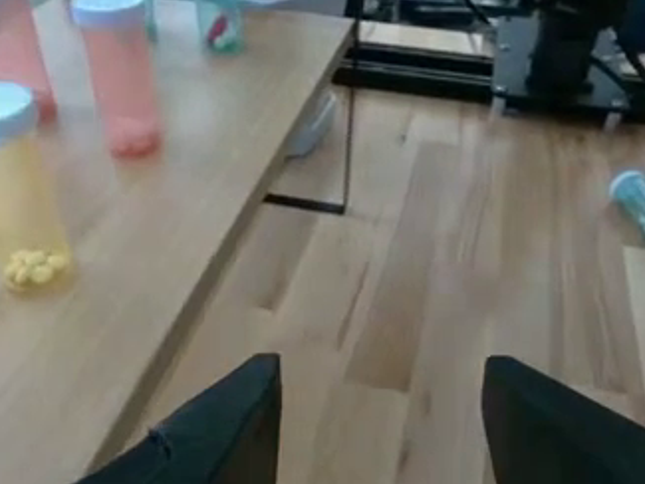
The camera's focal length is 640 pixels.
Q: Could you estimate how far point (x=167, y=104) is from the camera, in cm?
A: approx. 30.9 centimetres
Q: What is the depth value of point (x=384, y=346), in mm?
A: approx. 384 millimetres
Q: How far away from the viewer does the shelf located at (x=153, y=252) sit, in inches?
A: approx. 8.8 inches
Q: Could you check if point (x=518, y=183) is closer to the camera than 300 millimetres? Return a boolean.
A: false
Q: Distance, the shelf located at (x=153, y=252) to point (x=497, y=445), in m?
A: approx. 0.155 metres
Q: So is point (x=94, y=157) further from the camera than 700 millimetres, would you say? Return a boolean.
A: false
